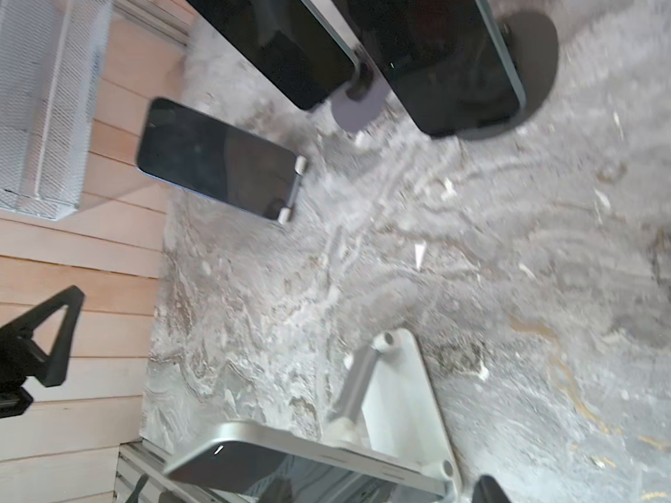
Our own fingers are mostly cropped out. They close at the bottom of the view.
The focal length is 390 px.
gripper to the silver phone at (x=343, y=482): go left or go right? left
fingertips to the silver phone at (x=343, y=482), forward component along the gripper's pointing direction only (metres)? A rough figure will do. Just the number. 0.07
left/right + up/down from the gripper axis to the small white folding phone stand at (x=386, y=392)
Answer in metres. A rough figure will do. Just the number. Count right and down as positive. (0.01, 0.12)
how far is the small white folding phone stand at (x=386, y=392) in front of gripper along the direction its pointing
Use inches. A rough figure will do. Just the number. 6
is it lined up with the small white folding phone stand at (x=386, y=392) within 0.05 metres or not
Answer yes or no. No
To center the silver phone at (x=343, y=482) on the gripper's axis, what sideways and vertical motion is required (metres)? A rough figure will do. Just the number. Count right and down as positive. (-0.02, 0.09)
